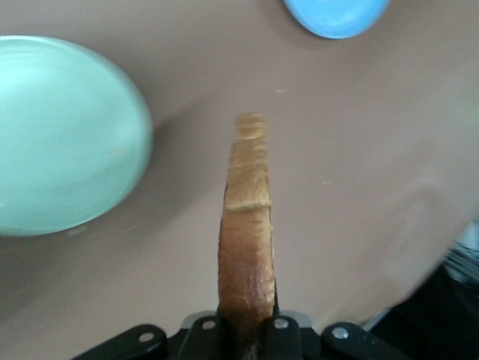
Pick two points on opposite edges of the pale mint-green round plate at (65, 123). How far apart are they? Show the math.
Actual size ≈ 20.5 cm
Opposite edges: (65, 42), (65, 228)
Size in pixels = 228 - 42 = 186 px
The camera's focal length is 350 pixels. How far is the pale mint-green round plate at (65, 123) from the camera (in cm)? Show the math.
Distance from the camera = focal length · actual size / size in pixels = 350 · 20.5 / 186 = 38.6 cm
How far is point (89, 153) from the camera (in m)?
0.40
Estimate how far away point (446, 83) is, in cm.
66.6
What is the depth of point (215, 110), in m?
0.46
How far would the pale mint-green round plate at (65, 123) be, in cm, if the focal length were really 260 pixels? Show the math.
Distance from the camera = focal length · actual size / size in pixels = 260 · 20.5 / 186 = 28.7 cm
